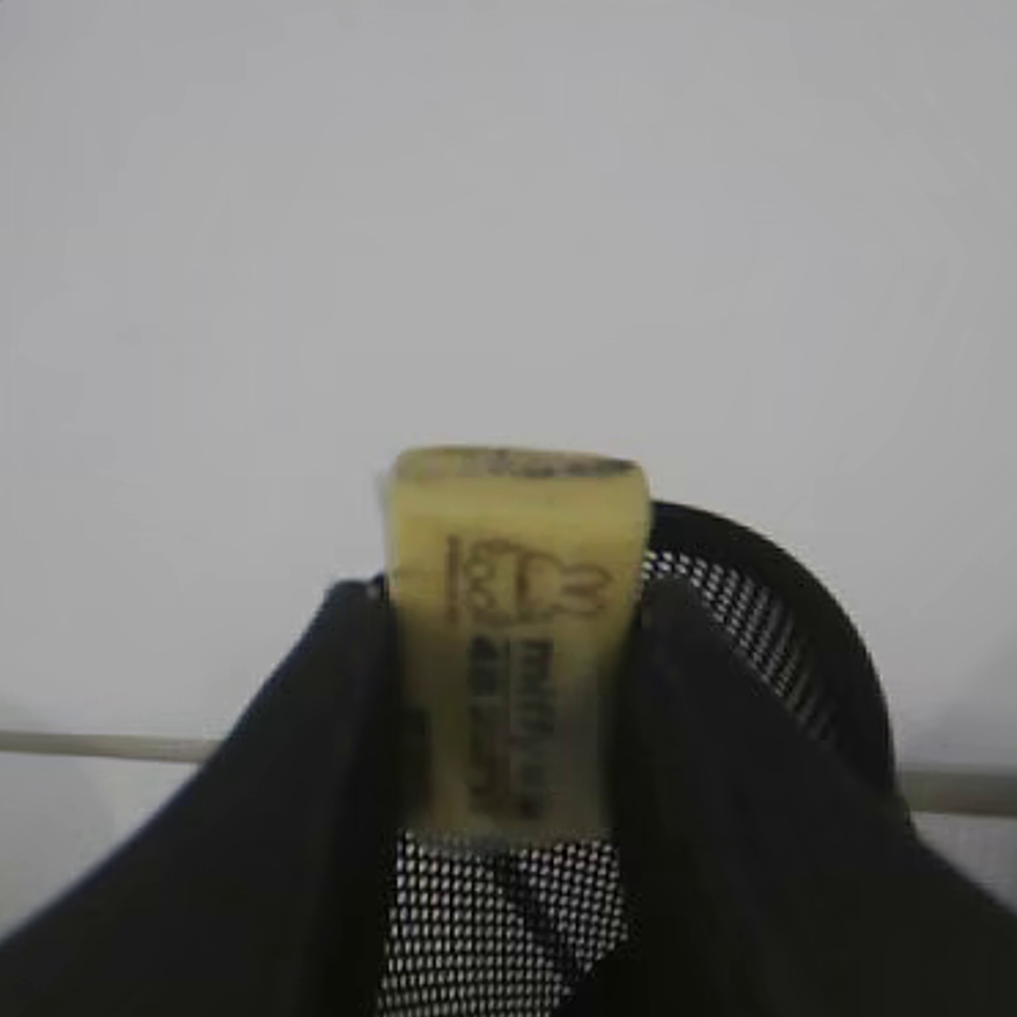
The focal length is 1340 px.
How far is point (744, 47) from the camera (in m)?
0.487
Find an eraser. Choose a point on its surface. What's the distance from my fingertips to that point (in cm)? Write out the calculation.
Where the fingertips would meet: at (502, 618), depth ≈ 12.1 cm
Eraser: at (516, 620), depth ≈ 10.6 cm
Ahead = object depth − fingertip depth = 10.6 − 12.1 = -1.5 cm
Right of the fingertips ≈ 0.1 cm
Down from the fingertips ≈ -0.3 cm
Distance = √(ahead² + right² + down²) = √((-1.5)² + 0.1² + (-0.3)²) = 1.5 cm
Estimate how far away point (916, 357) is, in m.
0.329
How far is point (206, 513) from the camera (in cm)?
39.5
